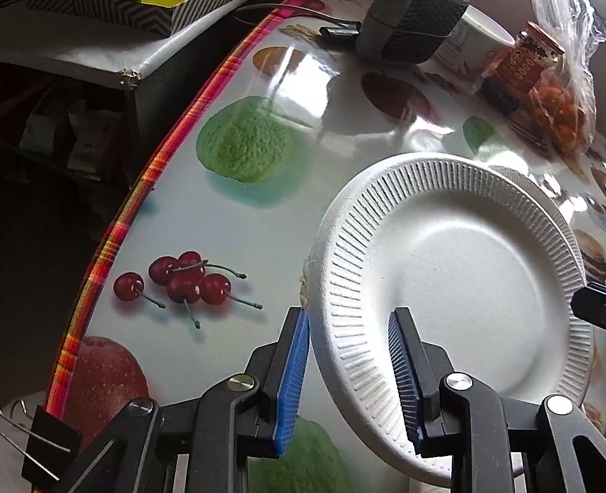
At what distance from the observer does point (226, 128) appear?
244mm

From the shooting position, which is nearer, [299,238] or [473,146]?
[299,238]

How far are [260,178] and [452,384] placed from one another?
189 millimetres

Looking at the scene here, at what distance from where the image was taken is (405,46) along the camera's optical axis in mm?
316

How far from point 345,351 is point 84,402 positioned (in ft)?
0.474

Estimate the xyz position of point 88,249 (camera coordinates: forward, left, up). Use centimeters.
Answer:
(76.2, 56.7, -1.4)

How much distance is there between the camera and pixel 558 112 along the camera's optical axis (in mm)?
373

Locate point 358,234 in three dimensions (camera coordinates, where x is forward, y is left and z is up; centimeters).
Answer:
(14.7, -2.4, 0.5)

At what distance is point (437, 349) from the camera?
0.300 ft

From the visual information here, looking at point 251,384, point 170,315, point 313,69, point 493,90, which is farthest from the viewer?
point 493,90

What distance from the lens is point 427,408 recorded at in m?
0.070

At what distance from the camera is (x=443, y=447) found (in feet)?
0.210

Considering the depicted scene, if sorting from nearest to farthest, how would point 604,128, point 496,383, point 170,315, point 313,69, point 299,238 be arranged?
point 496,383 < point 170,315 < point 299,238 < point 313,69 < point 604,128

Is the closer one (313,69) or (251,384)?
(251,384)

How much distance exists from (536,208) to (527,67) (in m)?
0.298

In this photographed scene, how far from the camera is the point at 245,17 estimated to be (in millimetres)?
432

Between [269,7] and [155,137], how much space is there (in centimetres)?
22.7

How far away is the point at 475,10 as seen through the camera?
0.377 meters

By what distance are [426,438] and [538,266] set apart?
15.7 centimetres

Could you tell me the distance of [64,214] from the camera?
0.773 metres

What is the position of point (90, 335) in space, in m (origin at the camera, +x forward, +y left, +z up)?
(0.159, 0.121, -0.050)

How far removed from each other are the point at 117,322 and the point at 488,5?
754 millimetres

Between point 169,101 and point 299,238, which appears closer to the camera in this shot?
point 299,238
